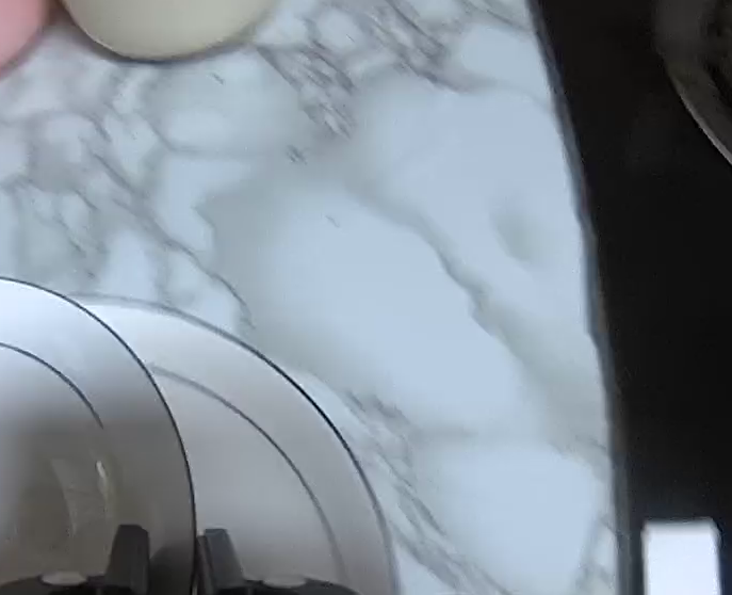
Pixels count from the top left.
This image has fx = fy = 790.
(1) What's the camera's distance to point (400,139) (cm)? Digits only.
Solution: 31.2
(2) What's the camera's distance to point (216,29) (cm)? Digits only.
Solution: 32.9
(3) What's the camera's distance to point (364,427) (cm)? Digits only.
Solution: 24.8
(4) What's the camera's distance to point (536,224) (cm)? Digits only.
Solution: 28.9
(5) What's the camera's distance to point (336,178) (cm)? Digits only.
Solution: 30.2
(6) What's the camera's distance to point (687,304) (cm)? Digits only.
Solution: 26.0
